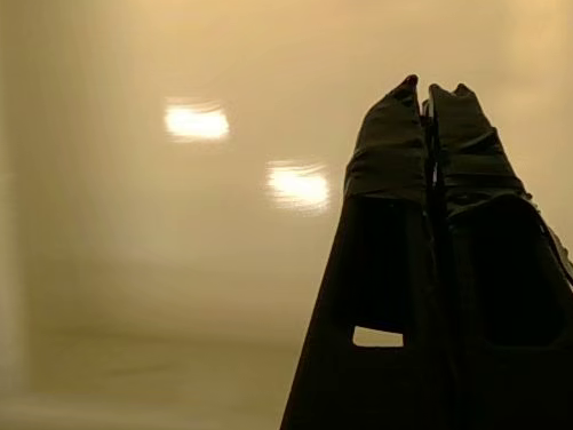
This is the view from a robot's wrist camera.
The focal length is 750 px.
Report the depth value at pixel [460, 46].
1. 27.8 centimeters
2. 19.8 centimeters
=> 1
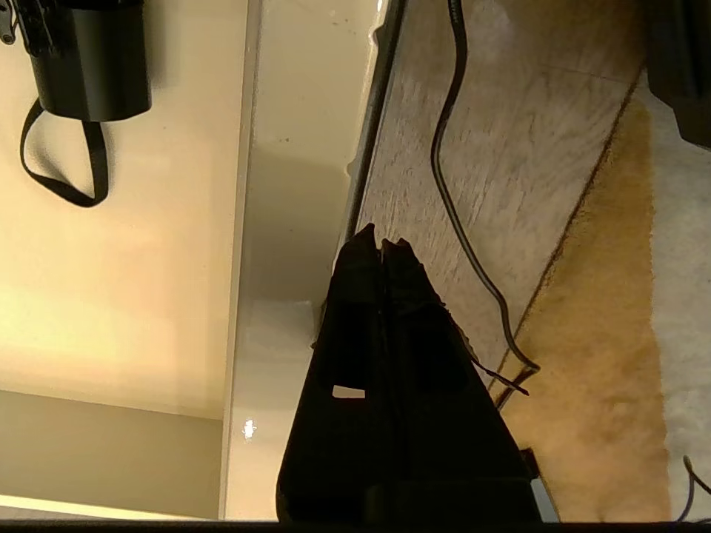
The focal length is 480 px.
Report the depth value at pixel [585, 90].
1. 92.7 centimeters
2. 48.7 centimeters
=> 2
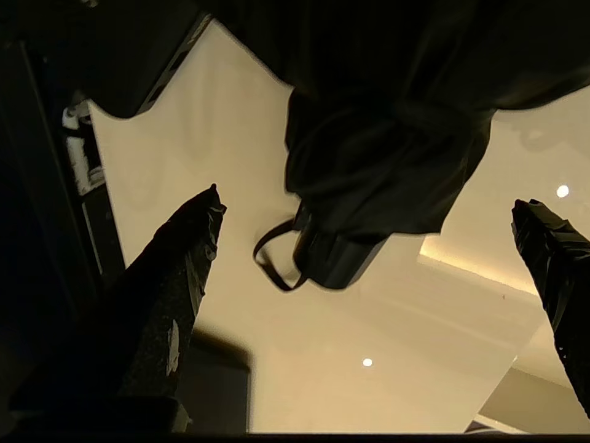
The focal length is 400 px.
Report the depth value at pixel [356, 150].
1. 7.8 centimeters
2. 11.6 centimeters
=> 2
